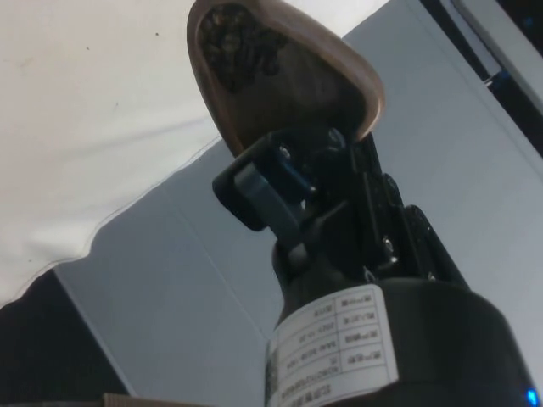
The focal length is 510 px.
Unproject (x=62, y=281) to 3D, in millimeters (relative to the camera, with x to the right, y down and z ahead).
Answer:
(-506, 165, 1249)

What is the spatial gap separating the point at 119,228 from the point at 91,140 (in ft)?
2.44

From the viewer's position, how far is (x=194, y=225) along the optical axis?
1.23m

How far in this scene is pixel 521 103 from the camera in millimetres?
1404

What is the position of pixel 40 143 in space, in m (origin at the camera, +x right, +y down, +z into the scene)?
(-0.211, -0.062, 0.471)

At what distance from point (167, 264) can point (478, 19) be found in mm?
1088

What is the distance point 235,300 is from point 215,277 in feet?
0.25

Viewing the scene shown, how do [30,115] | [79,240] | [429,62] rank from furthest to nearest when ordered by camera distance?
[429,62] → [79,240] → [30,115]

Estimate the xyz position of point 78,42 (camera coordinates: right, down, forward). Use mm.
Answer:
(-142, -124, 379)

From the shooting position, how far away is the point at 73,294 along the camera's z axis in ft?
4.11

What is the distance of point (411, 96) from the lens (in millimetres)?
1220

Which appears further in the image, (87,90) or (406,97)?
(406,97)

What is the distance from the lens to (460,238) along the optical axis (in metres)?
1.24

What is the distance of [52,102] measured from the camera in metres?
0.42

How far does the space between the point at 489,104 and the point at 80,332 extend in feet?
3.52

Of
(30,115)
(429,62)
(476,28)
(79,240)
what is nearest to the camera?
(30,115)

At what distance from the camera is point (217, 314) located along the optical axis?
127.3 cm

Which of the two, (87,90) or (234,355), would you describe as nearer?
(87,90)

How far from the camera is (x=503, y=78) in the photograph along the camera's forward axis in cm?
141.2

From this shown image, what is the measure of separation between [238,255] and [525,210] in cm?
68.4

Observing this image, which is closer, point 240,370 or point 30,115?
point 30,115

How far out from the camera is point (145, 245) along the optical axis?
1.24m

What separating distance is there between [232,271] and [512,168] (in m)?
0.71
